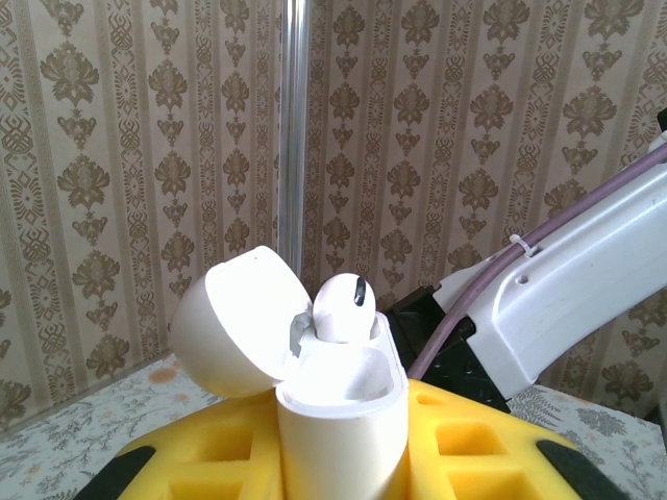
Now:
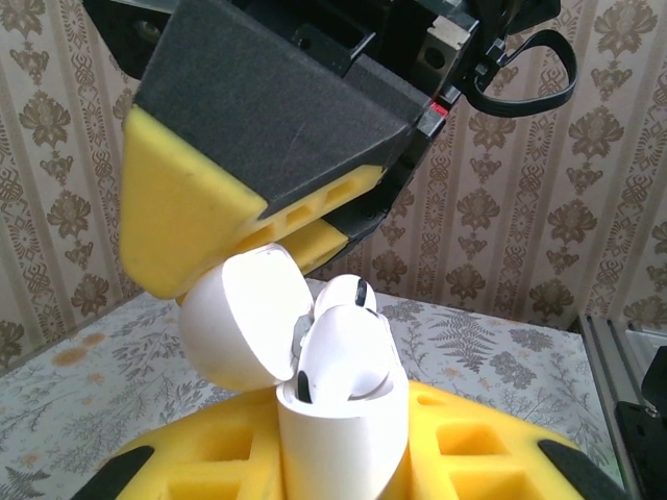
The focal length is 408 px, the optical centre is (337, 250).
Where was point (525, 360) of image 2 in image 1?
[593, 444]
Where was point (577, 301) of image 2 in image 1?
[657, 388]
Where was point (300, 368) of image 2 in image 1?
moved
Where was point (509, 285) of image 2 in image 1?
[579, 361]
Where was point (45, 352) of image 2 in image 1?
[144, 369]
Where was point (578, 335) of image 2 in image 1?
[657, 426]
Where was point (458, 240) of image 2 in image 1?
hidden
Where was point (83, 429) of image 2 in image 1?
hidden
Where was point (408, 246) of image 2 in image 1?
hidden
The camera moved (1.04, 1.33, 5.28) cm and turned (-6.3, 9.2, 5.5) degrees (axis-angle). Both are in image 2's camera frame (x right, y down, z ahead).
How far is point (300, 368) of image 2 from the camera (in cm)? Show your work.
In image 1: it moved, so can't triangulate
Depth by eye ≈ 6.4 cm
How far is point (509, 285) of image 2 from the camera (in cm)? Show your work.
In image 1: (579, 361)
Lens distortion: small
With the camera's turn undone = (579, 361) rotated by (6.3, -9.2, -5.5) degrees = (500, 289)
Parallax in x = 500 - 509 = -9 px, too small to triangulate
Depth by eye ≈ 69.9 cm
